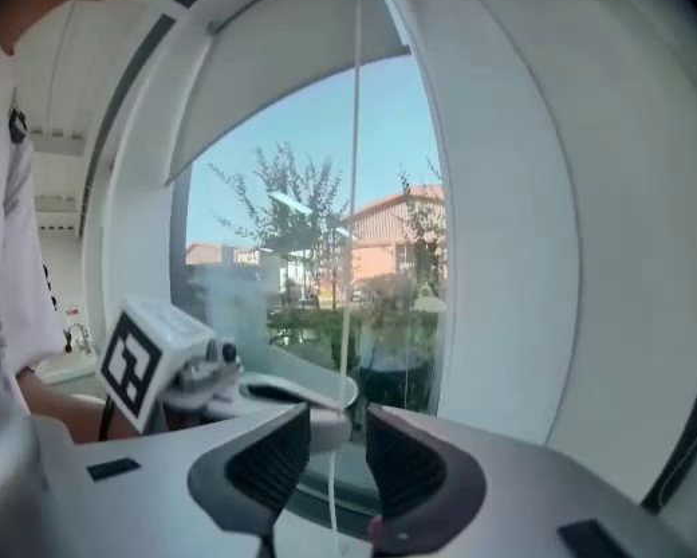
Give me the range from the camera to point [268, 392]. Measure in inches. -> 6.4
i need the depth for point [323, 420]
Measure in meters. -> 0.122
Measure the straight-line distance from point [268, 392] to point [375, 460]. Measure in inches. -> 4.9
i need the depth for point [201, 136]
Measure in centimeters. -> 42.7
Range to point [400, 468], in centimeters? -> 6.1
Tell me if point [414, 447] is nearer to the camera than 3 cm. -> no
